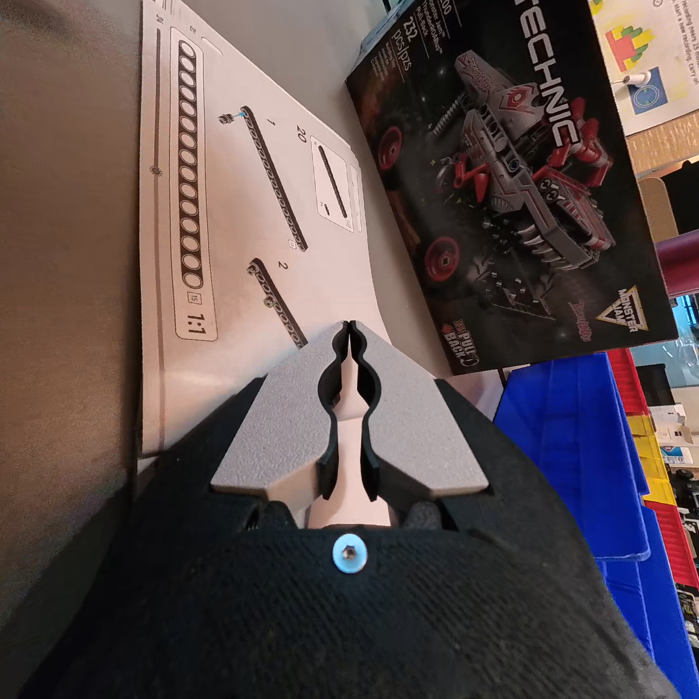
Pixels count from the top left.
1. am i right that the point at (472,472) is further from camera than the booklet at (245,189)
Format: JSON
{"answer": false}
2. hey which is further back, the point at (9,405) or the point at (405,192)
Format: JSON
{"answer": "point at (405,192)"}
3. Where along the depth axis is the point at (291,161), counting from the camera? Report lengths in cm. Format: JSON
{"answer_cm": 16.8}
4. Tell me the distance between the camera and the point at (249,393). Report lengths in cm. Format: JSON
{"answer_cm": 8.9}
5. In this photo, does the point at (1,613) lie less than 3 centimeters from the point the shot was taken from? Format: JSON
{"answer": false}
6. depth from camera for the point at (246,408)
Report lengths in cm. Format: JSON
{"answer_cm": 8.3}
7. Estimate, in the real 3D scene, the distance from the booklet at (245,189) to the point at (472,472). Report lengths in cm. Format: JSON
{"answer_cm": 15.0}
